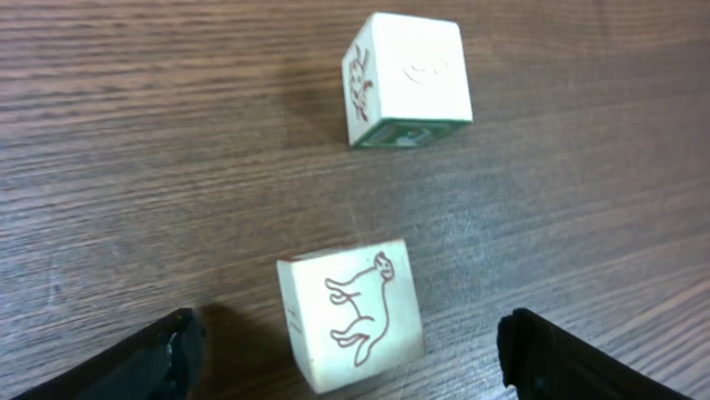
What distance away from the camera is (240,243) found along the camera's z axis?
0.106 m

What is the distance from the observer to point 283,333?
10.7 cm

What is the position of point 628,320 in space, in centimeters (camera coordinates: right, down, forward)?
(11.8, 5.2, 15.5)

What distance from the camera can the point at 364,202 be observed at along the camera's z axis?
0.397ft

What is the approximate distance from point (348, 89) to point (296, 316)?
0.071 metres

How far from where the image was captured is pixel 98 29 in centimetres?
10.1

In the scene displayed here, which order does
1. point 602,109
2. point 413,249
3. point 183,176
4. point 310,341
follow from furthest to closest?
point 602,109 → point 413,249 → point 183,176 → point 310,341

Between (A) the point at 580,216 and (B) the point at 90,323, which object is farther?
(A) the point at 580,216

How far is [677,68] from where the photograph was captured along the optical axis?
0.633 feet

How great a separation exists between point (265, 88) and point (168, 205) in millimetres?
46

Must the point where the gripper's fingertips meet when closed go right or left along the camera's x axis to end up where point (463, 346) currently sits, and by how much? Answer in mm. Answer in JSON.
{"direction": "right", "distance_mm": 38}

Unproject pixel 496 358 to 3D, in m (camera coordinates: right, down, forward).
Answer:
(0.051, 0.057, 0.130)

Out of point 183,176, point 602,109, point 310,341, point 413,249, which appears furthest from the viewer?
point 602,109

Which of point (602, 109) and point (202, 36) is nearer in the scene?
point (202, 36)

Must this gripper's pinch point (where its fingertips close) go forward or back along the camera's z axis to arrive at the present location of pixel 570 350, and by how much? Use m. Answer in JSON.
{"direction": "back", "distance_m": 0.025}

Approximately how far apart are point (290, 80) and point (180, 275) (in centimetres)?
6.9

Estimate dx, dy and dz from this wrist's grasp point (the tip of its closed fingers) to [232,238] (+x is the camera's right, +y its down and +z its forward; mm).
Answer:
(-36, -23, 11)

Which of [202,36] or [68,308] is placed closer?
[68,308]

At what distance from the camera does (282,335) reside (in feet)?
0.350

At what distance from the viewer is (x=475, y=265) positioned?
0.132 metres

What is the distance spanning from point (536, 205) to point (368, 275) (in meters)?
0.093

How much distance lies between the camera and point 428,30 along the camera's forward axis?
0.103 m

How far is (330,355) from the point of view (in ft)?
0.272

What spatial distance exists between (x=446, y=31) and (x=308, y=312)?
8.7 centimetres

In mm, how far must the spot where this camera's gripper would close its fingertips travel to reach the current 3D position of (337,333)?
12

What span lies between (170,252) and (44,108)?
5.0cm

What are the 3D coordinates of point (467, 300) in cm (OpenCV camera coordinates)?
(4.0, 3.6, 12.9)
